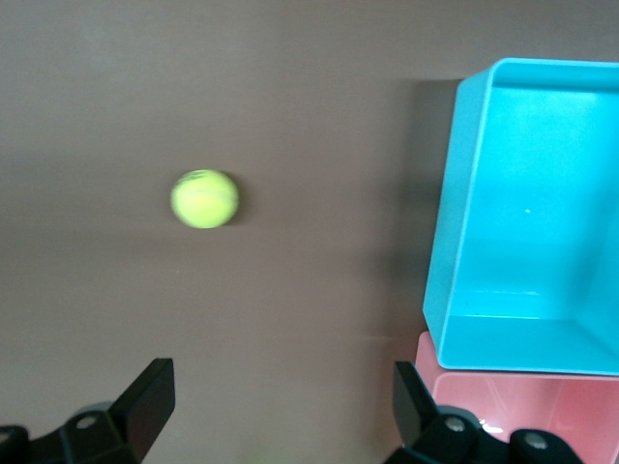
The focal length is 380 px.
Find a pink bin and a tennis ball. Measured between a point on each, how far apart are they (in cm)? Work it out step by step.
Pink bin: pixel (503, 410), depth: about 56.0 cm
Tennis ball: pixel (203, 198), depth: about 40.8 cm
Difference in the image plane: about 50.9 cm
Depth difference = 56.0 - 40.8 = 15.2 cm
Distance = sqrt(difference in the image plane^2 + depth difference^2) = sqrt(50.9^2 + 15.2^2) = 53.1 cm
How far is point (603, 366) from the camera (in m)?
0.426
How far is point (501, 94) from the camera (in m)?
0.417
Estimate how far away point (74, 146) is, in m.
0.430
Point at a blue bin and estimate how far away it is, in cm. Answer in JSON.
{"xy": [455, 221], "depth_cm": 38.9}
